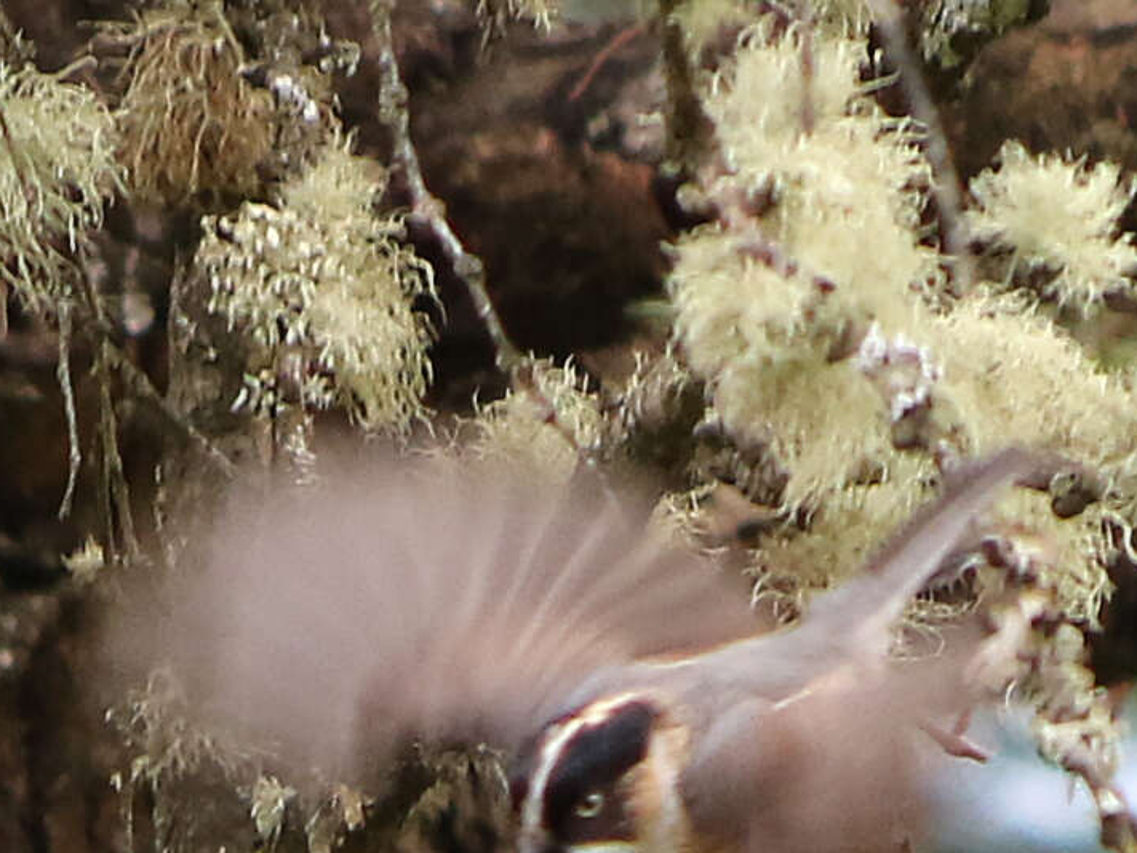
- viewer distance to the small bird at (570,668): 0.42 metres
